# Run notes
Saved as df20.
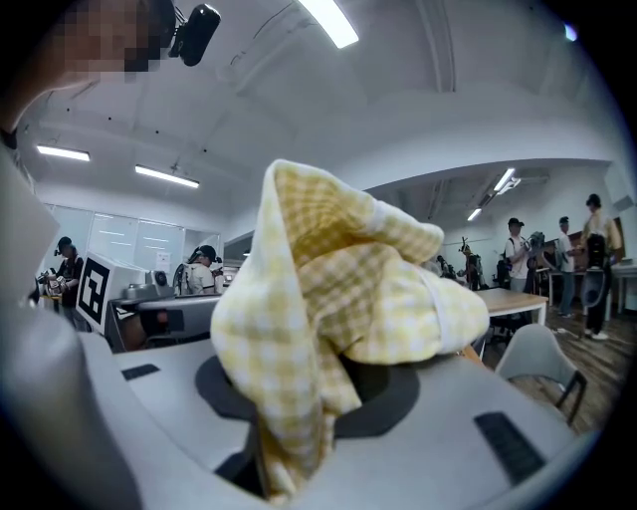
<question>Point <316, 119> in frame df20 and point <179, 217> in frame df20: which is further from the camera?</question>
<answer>point <179, 217> in frame df20</answer>
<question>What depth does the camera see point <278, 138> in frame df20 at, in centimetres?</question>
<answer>236</answer>
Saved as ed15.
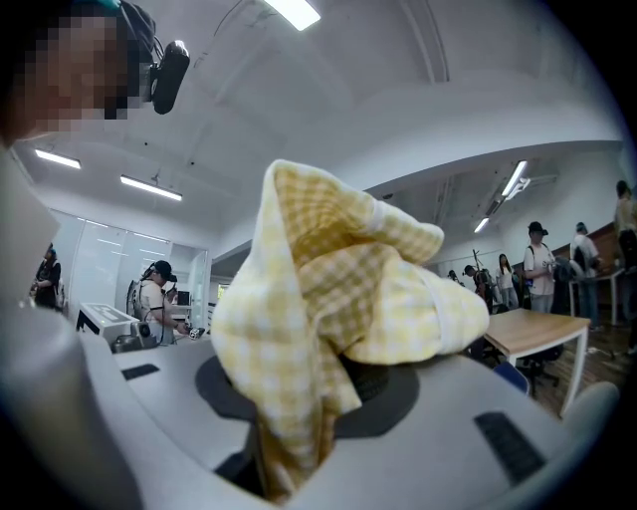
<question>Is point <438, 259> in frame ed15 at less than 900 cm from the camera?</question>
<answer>Yes</answer>
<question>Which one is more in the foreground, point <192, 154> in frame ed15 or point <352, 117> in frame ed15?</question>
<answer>point <352, 117> in frame ed15</answer>
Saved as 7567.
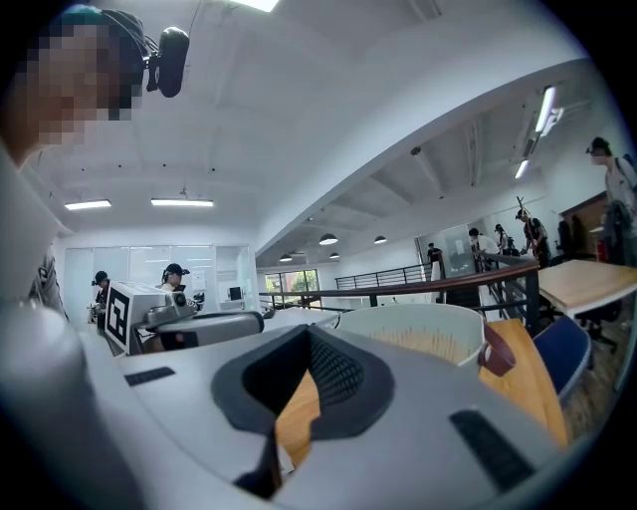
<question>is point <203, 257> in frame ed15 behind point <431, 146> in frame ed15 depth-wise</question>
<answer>Yes</answer>
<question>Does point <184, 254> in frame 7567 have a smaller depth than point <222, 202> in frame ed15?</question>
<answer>Yes</answer>
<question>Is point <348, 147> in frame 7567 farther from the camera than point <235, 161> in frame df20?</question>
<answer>No</answer>
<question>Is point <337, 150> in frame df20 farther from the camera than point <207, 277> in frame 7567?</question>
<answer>No</answer>
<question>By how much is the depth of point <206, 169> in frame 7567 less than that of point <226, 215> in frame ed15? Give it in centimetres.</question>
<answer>100</answer>
